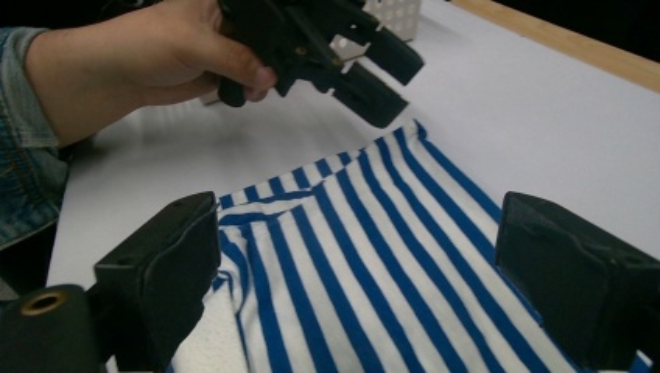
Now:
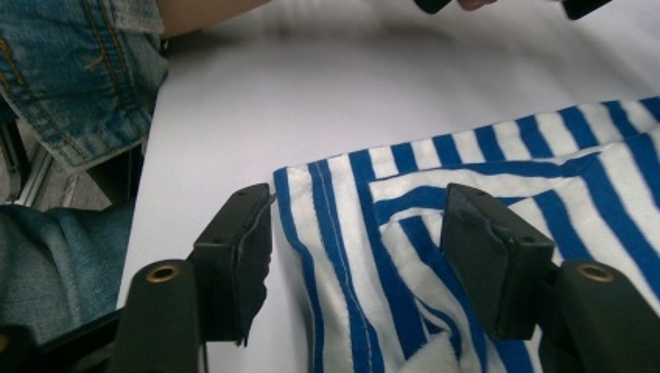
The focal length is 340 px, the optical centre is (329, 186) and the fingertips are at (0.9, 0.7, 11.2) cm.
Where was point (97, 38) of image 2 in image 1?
[8, 155]
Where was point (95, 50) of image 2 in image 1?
[7, 163]
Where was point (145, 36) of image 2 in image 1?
[45, 149]
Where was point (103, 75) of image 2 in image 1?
[13, 179]
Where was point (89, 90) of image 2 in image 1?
[2, 193]
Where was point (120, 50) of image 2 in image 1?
[26, 161]
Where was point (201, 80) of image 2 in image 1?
[96, 177]
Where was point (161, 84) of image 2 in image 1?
[65, 183]
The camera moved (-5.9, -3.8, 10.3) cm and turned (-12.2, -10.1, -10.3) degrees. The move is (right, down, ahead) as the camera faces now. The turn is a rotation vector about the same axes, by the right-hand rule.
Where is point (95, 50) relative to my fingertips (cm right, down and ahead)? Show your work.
In image 1: (7, 163)
Lens distortion: small, but the parallax is too slight for a reliable depth
Depth ≈ 16.5 cm
Right of the camera ≈ -11.5 cm
Down from the camera ≈ -6.7 cm
From the fingertips = (right, down, depth) - fingertips = (-11.5, -6.7, 16.5) - (0.9, 0.7, 11.2) = (-12.4, -7.4, 5.3) cm
Between the fingers? no
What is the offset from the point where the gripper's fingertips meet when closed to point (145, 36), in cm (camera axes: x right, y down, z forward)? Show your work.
In image 1: (45, 149)
Lens distortion: small
With the camera's turn undone = (45, 149) rotated by (12.2, 10.1, 10.3) degrees = (138, 39)
Shift in x = 138 - 145 = -7 px, too small to triangulate
Depth ≈ 17.8 cm
Right of the camera ≈ -9.7 cm
Down from the camera ≈ -8.0 cm
From the fingertips = (right, down, depth) - fingertips = (-9.7, -8.0, 17.8) - (0.9, 0.7, 11.2) = (-10.6, -8.7, 6.6) cm
Between the fingers? no
